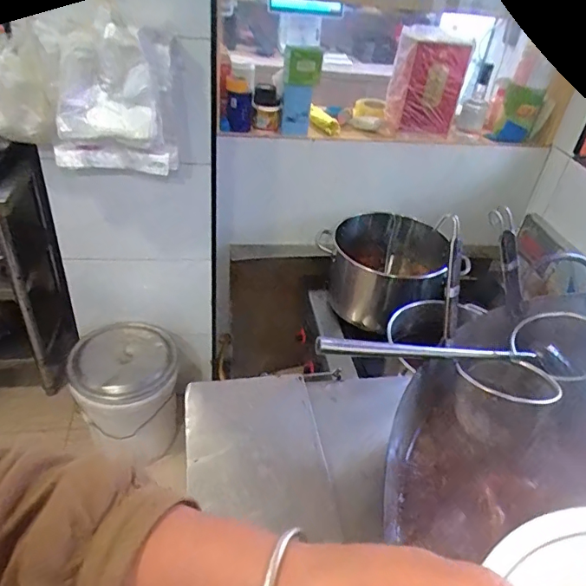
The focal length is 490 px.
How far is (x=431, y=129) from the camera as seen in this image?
5.419 ft

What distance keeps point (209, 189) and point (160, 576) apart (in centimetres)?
133.6

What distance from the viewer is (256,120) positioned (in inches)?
64.12

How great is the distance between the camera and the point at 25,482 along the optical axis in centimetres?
27.1

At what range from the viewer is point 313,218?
1.748 metres

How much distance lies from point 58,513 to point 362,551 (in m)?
0.151

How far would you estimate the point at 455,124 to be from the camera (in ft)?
5.370

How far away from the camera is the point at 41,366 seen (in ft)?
5.472

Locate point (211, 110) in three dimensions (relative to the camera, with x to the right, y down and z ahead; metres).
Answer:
(-0.239, -0.532, 1.441)

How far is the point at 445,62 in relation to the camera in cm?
153.2

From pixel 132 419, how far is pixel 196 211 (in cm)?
62.3

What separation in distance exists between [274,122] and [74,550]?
5.093 feet

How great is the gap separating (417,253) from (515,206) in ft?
1.461

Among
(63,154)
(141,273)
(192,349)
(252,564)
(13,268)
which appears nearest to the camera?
(252,564)

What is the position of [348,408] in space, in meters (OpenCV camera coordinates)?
(0.090, 0.189, 0.807)

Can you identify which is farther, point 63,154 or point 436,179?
point 436,179

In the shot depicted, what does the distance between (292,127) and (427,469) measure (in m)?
1.258

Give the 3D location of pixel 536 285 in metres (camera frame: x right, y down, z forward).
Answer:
(0.418, -0.013, 0.850)

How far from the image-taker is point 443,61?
5.023 feet

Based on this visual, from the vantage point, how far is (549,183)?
1662mm

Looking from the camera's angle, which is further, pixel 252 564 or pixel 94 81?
pixel 94 81

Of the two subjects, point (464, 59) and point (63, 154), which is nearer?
point (63, 154)

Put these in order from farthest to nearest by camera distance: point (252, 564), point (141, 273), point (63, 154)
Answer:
point (141, 273), point (63, 154), point (252, 564)
